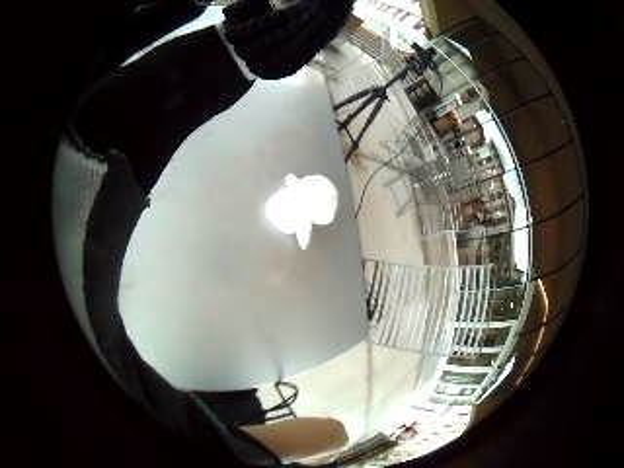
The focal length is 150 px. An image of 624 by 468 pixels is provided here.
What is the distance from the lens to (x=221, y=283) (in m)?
0.23

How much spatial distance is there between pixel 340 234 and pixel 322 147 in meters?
0.26

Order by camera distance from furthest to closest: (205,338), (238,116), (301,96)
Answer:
(301,96)
(238,116)
(205,338)

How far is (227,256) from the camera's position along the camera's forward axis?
0.25 m

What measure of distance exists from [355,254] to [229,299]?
32.8cm

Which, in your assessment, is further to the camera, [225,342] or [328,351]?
[328,351]

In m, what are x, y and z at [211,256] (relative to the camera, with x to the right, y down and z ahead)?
(-0.196, 0.058, 0.233)

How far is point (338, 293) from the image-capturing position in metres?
0.36

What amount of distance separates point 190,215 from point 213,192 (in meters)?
0.07

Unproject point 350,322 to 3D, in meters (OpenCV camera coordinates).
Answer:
(0.094, 0.276, 0.362)

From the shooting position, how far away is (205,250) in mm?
229

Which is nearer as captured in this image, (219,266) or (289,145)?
(219,266)

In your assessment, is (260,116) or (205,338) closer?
(205,338)

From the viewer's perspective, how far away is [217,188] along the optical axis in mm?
254

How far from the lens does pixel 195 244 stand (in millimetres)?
221

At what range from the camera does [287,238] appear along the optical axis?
1.028 ft

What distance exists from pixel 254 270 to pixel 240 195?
5.97 inches

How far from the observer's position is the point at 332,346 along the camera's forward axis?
12.72 inches

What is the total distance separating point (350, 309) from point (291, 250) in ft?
0.78

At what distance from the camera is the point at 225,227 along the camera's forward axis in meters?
0.25

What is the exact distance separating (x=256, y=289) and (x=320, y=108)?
0.58 m

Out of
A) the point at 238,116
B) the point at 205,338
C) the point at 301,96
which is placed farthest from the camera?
the point at 301,96

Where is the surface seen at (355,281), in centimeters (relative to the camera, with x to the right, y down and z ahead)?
(10.9, 15.8, 38.8)
